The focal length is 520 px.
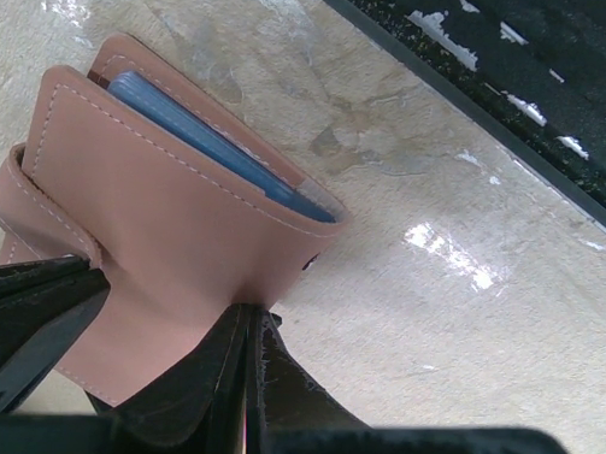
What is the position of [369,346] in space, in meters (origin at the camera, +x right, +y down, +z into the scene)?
(0.020, 0.037, 0.161)

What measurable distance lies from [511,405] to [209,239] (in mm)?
107

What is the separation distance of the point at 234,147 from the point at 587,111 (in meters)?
0.08

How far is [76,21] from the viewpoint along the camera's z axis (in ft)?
0.40

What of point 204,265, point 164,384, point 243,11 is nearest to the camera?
point 164,384

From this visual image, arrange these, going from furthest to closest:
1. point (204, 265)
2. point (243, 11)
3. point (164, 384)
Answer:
point (204, 265), point (243, 11), point (164, 384)

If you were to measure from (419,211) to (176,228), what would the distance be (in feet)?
0.20

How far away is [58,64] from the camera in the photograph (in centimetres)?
13.0

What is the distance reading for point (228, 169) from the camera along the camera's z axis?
12.8cm

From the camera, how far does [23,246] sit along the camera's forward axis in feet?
0.48

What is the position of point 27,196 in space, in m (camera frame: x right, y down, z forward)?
(-0.074, -0.008, 0.134)

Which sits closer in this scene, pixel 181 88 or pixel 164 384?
pixel 164 384

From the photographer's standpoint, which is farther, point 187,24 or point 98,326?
point 98,326

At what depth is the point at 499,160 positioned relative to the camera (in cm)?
12.2

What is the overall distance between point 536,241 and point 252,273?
0.07 m

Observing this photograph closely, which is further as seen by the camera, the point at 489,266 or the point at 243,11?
the point at 489,266

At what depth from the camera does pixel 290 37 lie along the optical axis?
0.12 m

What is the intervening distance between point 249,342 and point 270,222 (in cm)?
3.0

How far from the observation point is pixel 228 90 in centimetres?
12.5

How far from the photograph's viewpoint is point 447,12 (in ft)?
0.34

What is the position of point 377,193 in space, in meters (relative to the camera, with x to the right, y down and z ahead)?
(0.019, -0.008, 0.133)

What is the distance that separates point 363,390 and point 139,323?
0.08 m

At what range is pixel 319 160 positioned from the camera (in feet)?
0.43
